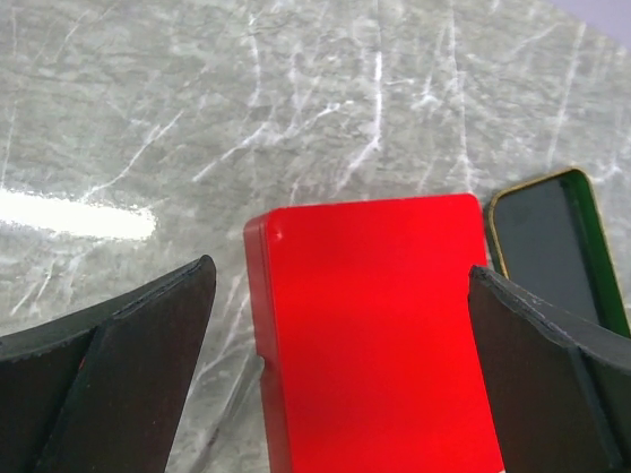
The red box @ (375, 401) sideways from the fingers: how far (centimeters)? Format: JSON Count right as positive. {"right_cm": 1.9}
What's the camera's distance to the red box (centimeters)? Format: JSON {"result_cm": 33.3}
